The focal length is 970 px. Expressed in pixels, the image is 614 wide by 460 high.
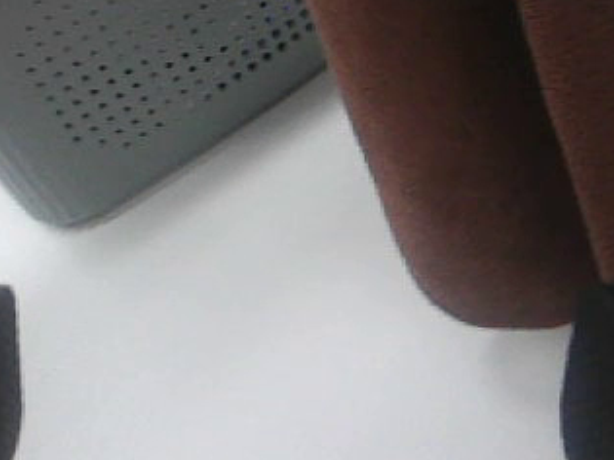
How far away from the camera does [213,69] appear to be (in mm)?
407

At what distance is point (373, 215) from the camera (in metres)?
0.36

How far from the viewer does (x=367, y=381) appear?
13.02 inches

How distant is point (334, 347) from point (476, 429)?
0.05 m

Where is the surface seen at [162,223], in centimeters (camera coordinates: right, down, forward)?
(-5.7, -0.3, 38.6)

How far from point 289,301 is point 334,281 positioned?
0.02m

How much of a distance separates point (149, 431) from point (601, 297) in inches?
10.09

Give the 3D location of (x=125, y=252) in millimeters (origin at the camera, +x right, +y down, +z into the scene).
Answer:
(-71, 9, 386)

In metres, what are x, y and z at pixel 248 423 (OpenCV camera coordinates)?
(-0.020, 0.064, 0.338)

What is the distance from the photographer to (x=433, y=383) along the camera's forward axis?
0.32m

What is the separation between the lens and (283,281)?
0.35 meters

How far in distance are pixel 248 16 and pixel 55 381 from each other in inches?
6.40

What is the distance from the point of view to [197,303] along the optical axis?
1.191 ft

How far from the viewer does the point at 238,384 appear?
34.5 centimetres

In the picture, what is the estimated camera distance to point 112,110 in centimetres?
40.0

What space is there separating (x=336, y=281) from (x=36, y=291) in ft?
0.41

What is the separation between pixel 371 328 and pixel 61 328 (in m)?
0.12

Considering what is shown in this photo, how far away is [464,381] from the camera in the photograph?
1.053 feet
